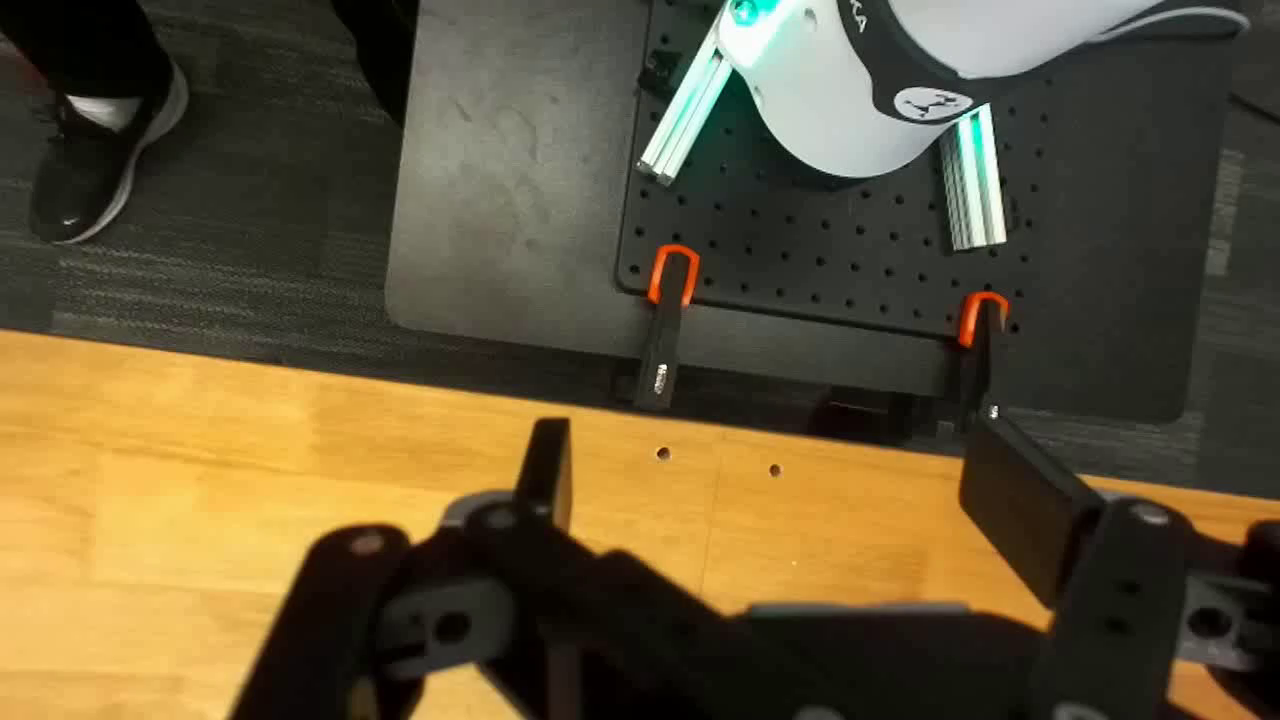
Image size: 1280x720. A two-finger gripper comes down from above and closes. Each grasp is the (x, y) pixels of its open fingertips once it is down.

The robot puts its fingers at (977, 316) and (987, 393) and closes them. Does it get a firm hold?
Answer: No

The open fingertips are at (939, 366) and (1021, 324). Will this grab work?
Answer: Yes

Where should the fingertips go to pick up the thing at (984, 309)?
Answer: [[948, 367], [1016, 342]]

